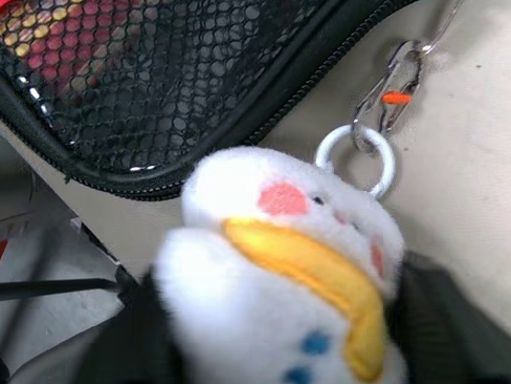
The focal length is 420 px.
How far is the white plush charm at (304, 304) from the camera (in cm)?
7.2
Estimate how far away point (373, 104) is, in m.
0.118
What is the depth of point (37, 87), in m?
0.111
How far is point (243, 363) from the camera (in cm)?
6.6
